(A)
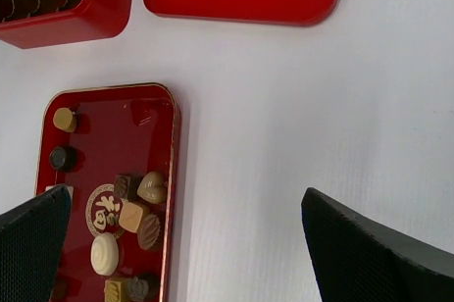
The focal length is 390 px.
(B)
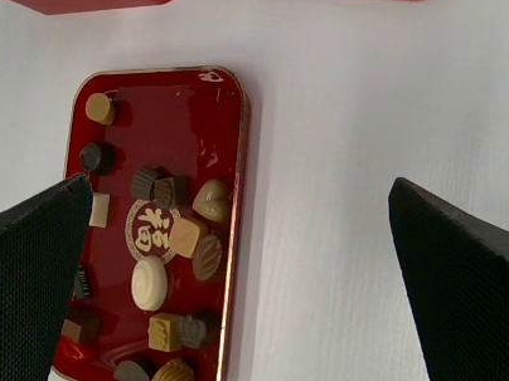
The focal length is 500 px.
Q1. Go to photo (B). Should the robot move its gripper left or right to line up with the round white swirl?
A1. left

